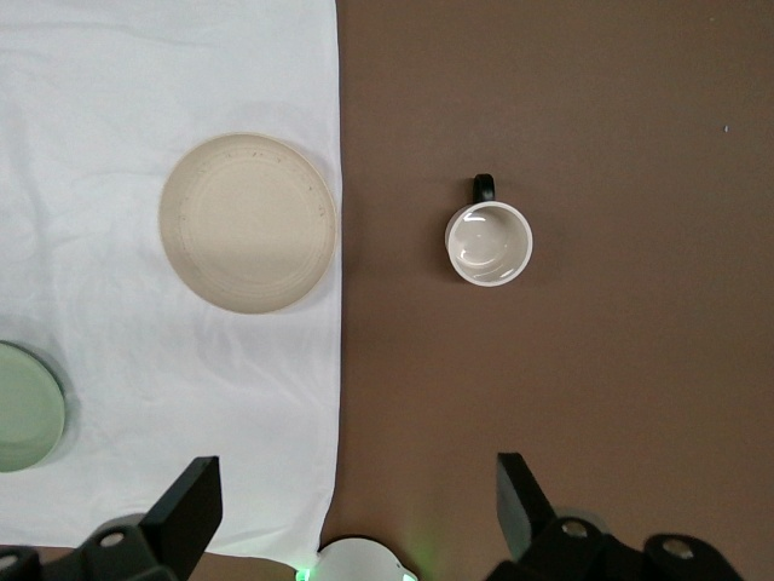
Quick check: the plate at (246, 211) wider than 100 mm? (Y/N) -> Y
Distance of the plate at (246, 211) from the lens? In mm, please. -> 602 mm
